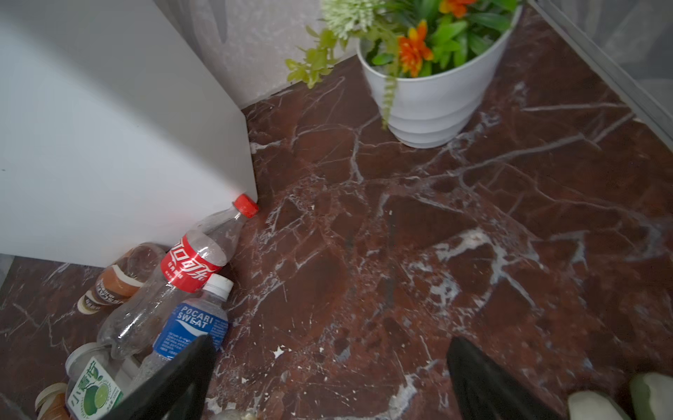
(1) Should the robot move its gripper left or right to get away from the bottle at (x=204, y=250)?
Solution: right
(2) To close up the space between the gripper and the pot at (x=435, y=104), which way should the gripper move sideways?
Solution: right
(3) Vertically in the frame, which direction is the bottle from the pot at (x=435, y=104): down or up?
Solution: down
